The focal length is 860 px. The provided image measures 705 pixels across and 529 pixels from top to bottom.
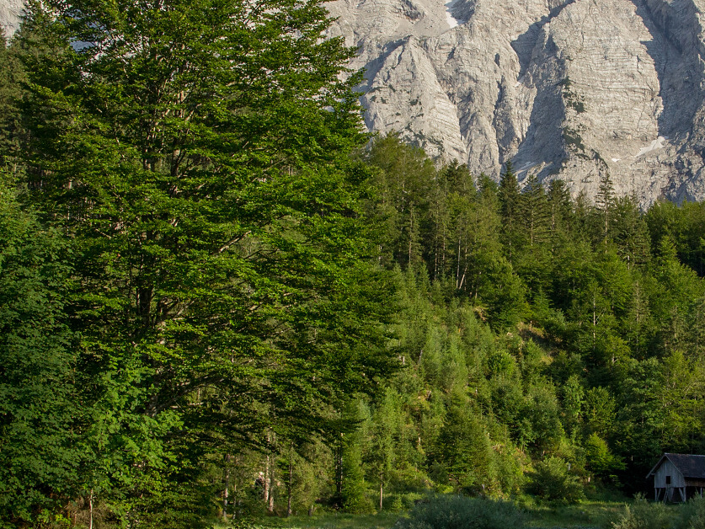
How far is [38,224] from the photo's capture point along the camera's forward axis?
18.2m

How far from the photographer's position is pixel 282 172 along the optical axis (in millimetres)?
20403

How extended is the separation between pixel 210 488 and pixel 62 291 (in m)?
5.40

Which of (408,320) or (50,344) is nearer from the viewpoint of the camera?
(50,344)

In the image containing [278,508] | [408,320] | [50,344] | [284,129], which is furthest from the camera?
[408,320]

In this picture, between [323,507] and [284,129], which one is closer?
[284,129]

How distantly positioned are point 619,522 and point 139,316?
1513 inches

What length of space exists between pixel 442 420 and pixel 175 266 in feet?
172

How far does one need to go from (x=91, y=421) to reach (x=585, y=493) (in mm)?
64915

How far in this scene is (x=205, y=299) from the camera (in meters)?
18.6

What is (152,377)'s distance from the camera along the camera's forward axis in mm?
18903

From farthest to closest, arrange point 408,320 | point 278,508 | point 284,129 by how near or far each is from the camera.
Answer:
1. point 408,320
2. point 278,508
3. point 284,129

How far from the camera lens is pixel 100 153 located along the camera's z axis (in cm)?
1790

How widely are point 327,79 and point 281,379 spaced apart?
24.5 ft

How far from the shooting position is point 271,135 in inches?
778

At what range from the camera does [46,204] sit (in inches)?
772

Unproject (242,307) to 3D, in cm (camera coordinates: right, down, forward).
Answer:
(-227, 88, 1924)

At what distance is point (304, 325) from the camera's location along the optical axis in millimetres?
19485

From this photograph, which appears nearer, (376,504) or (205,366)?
(205,366)

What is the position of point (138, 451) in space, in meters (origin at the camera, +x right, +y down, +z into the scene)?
(-3.87, 3.45, 17.24)

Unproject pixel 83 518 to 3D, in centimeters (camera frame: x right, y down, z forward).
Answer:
(-513, 495, 1839)

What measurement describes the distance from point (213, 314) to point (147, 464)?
327cm

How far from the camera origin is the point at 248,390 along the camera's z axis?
20.0 metres
